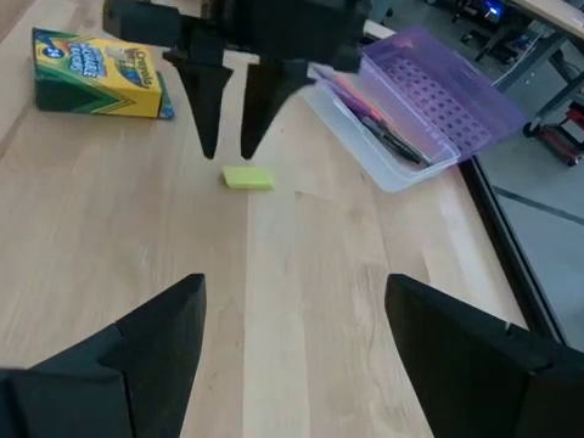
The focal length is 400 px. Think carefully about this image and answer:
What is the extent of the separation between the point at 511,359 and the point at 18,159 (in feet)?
1.026

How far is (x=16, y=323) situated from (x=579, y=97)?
3.737 meters

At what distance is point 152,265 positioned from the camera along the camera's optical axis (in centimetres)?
26.6

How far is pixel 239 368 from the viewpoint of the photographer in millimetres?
252

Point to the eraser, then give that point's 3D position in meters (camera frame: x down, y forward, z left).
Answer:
(248, 179), at (-0.035, 0.354, 0.040)

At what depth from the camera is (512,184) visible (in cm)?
255.2

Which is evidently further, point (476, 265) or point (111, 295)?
point (476, 265)

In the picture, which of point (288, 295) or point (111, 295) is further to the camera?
point (288, 295)

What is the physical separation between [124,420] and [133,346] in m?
0.012

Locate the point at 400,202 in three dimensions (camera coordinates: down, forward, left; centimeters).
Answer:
(-1.8, 44.3, -11.7)

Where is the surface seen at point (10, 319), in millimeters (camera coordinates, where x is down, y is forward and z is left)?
(57, 207, 159)

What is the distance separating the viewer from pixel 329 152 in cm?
43.8

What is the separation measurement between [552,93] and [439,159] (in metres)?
3.485

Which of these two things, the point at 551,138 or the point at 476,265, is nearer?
the point at 476,265

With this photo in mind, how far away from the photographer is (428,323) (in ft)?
0.286

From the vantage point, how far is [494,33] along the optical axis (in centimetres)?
365.3

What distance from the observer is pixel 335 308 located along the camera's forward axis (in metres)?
0.317

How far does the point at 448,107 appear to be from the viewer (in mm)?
581
